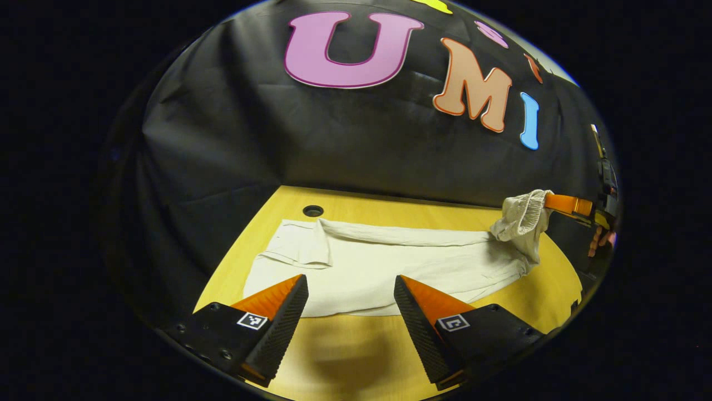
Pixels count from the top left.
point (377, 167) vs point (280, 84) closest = point (280, 84)
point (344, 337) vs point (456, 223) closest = point (344, 337)
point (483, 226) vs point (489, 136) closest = point (489, 136)
